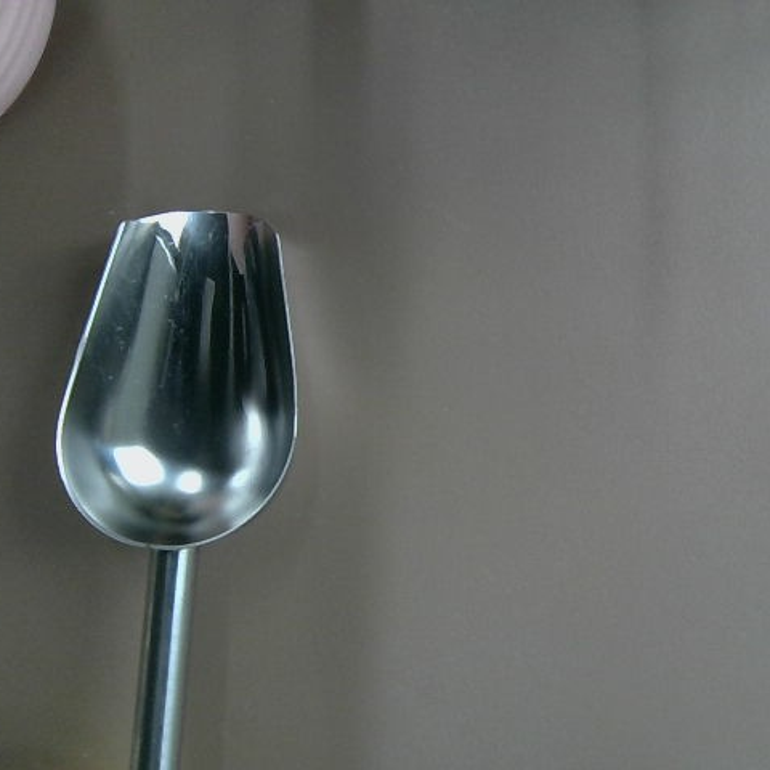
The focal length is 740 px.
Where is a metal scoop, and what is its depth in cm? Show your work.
Location: (177, 424)
Edge pixels: (58, 455), (257, 510)
Span in pixels = sqrt((257 - 58)**2 + (510 - 455)**2) = 206 px
Physical span ~ 8.2 cm
Depth = focal length * physical span / span in pixels = 740 * 8.2 / 206 = 29.5 cm
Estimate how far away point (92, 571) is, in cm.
34.6
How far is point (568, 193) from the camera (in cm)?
34.1
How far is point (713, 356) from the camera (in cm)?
34.3
